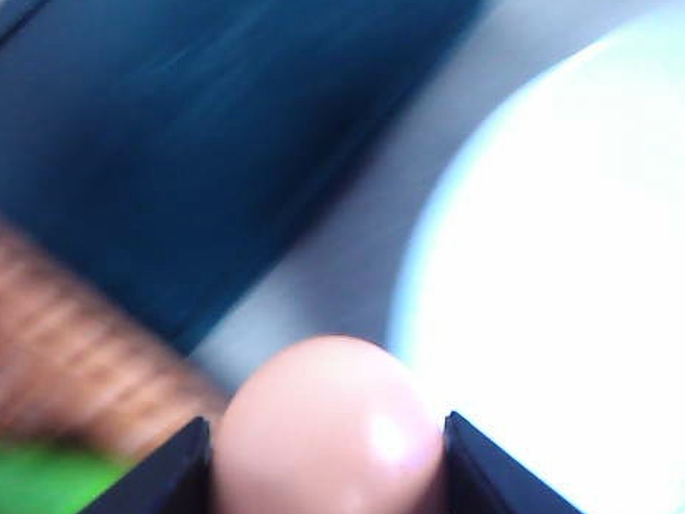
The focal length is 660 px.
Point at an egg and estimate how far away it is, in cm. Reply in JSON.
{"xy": [328, 500], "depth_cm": 9.7}
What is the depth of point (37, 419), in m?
0.272
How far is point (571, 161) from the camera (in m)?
0.302
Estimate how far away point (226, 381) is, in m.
0.305
